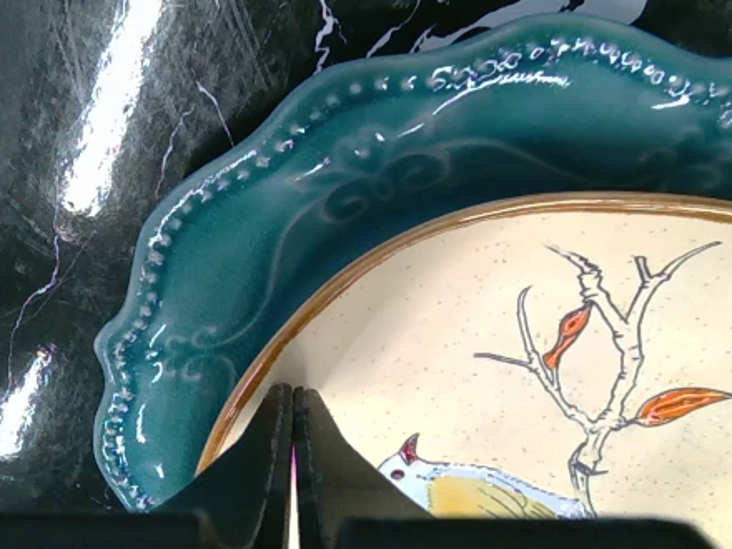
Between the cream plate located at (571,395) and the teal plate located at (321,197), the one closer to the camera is the teal plate.
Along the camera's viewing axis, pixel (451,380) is 15.7 centimetres out.
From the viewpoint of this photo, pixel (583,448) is 16.5 centimetres away.
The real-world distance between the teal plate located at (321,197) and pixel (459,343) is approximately 4.8 centimetres.
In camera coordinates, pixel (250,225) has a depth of 13.6 centimetres.
